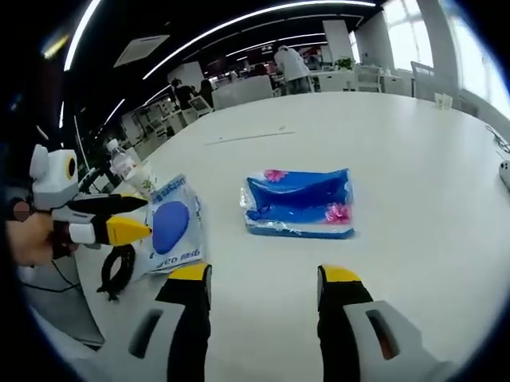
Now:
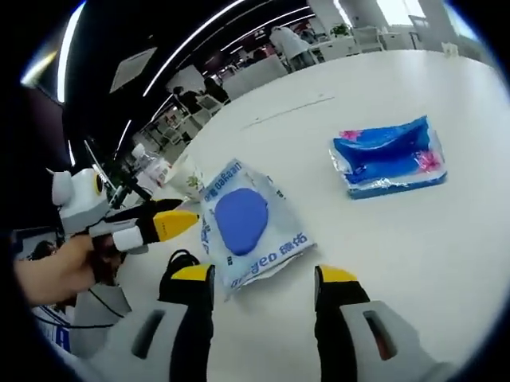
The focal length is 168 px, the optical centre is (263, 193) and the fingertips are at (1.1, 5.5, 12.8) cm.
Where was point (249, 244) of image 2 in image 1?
[167, 247]
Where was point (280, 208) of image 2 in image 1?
[195, 225]
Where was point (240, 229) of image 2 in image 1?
[165, 234]
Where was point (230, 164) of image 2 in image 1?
[177, 177]
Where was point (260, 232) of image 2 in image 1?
[177, 240]
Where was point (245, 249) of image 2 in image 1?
[164, 250]
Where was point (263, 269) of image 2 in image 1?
[164, 266]
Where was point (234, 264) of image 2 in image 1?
[153, 259]
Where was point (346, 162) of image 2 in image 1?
[253, 200]
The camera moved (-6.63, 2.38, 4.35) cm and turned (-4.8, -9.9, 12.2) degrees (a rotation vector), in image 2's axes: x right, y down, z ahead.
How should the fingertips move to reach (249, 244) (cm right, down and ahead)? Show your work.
Same point in image 1: (167, 247)
Lens distortion: too large to triangulate
Depth by eye ≈ 18.2 cm
Right of the camera ≈ -1.6 cm
Down from the camera ≈ 5.8 cm
Offset = (right, down, depth) − fingertips = (-1.6, 5.8, 18.2) − (1.1, 5.5, 12.8) = (-2.7, 0.3, 5.4) cm
Between the fingers? no
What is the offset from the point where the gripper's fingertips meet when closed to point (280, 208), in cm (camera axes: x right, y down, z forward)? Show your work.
Same point in image 1: (195, 225)
Lens distortion: too large to triangulate
Depth by eye ≈ 19.0 cm
Right of the camera = (x − centre x) × depth ÷ focal length = (280 − 263) × 19.0 ÷ 168 = 1.9 cm
Down from the camera = (y − centre y) × depth ÷ focal length = (208 − 193) × 19.0 ÷ 168 = 1.7 cm
Offset = (right, down, depth) − fingertips = (1.9, 1.7, 19.0) − (1.1, 5.5, 12.8) = (0.8, -3.8, 6.2) cm
Between the fingers? no
